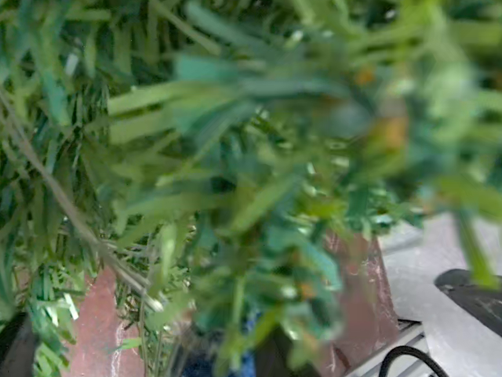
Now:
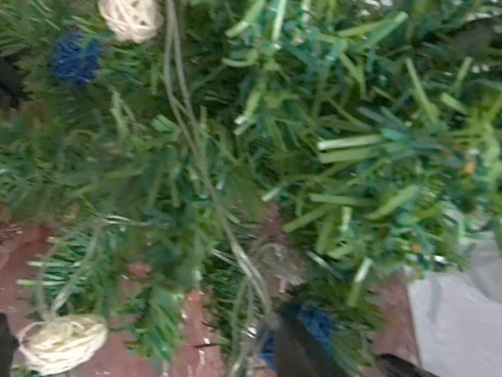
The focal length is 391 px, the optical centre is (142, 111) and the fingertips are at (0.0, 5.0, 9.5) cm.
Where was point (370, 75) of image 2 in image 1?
out of view
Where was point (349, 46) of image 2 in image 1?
out of view
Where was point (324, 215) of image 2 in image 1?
[156, 230]
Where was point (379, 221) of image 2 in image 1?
[240, 240]
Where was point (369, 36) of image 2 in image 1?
out of view
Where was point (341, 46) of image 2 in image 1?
out of view
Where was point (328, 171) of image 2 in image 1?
[155, 146]
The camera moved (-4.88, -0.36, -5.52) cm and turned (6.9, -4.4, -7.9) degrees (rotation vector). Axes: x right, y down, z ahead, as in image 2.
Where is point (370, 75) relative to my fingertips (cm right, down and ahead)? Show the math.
In image 1: out of view, so can't triangulate
Estimated depth ≈ 12.4 cm
Right of the camera = (x − centre x) × depth ÷ focal length = (370 − 142) × 12.4 ÷ 391 = 7.2 cm
Down from the camera = (y − centre y) × depth ÷ focal length = (75 − 111) × 12.4 ÷ 391 = -1.1 cm
Offset = (right, down, depth) − fingertips = (7.2, -1.1, 12.4) − (0.0, 5.0, 9.5) = (7.2, -6.1, 2.9) cm
Between the fingers? no
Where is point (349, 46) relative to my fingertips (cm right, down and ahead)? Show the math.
In image 1: out of view, so can't triangulate
Estimated depth ≈ 12.0 cm
Right of the camera = (x − centre x) × depth ÷ focal length = (349 − 142) × 12.0 ÷ 391 = 6.4 cm
Down from the camera = (y − centre y) × depth ÷ focal length = (46 − 111) × 12.0 ÷ 391 = -2.0 cm
Offset = (right, down, depth) − fingertips = (6.4, -2.0, 12.0) − (0.0, 5.0, 9.5) = (6.4, -7.0, 2.5) cm
Between the fingers? no
